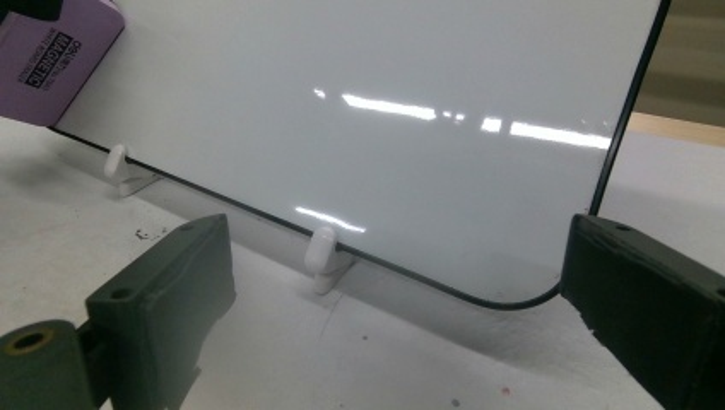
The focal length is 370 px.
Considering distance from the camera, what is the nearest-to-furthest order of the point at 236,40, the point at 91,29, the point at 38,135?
1. the point at 236,40
2. the point at 91,29
3. the point at 38,135

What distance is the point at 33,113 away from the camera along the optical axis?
0.863 ft

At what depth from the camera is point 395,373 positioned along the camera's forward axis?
157 millimetres

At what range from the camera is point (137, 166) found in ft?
0.831

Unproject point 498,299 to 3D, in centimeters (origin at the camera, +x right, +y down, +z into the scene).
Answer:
(5.6, 3.8, 15.1)

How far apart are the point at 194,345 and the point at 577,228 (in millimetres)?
92

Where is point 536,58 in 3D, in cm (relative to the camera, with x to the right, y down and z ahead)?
(7.3, -6.1, 15.3)

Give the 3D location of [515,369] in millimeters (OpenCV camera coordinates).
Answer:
(66, 70, 157)

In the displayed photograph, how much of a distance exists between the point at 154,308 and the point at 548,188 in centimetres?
14.0

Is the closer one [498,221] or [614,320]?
[614,320]

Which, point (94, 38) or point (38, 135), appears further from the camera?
point (38, 135)

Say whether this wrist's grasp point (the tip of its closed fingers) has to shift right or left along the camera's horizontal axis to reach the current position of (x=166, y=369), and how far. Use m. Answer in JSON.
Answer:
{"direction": "left", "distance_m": 0.043}

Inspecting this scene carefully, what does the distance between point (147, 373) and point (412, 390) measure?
0.116m

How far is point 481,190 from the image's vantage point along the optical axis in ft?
0.513

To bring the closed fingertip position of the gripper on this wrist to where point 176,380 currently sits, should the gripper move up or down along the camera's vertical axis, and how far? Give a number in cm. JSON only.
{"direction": "down", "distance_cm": 2.4}

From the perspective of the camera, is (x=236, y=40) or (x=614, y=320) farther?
(x=236, y=40)

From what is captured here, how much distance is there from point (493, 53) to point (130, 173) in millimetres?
237

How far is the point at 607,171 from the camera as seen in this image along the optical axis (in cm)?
14.0

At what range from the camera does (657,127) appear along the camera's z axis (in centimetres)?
40.7

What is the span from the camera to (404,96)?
0.174 m

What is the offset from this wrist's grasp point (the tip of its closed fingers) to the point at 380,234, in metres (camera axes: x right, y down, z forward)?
(0.000, 0.005, 0.059)

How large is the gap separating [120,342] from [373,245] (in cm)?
12.1

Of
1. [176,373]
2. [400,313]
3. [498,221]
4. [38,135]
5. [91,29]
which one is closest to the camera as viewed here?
[176,373]

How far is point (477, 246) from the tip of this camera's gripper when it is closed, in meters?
0.059

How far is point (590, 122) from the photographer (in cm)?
14.4

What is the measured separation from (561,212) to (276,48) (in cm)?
16.7

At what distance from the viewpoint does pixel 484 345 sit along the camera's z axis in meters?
0.166
